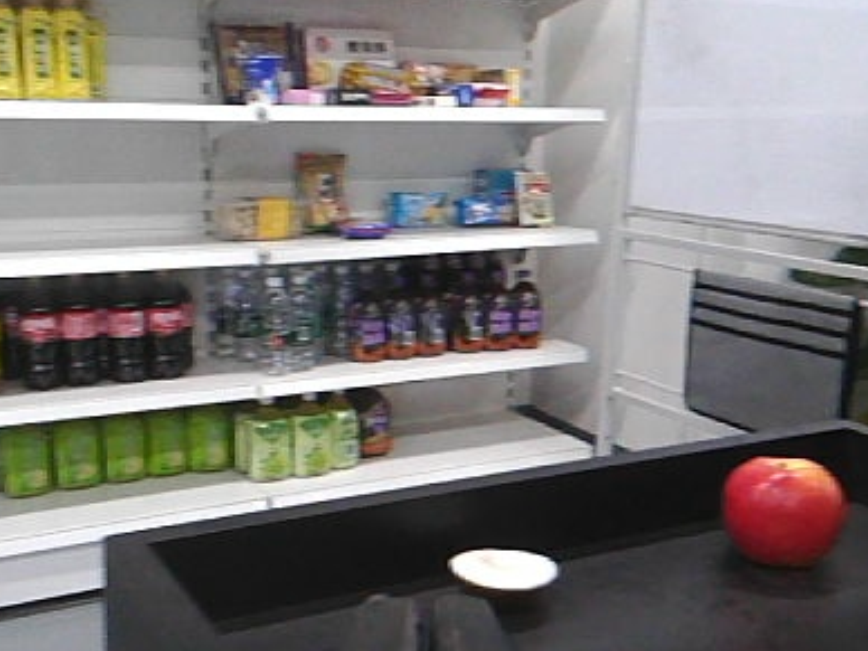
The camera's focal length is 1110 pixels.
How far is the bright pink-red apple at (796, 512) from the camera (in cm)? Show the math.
Actual size ≈ 9.4 cm
Edge pixels: (723, 512), (846, 512)
Apparent size = 846 - 723 = 123 px
Distance from the camera = focal length * actual size / apparent size = 1110 * 9.4 / 123 = 84.8 cm
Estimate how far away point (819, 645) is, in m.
0.78
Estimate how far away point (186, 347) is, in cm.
249.1
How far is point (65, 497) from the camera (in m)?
2.46
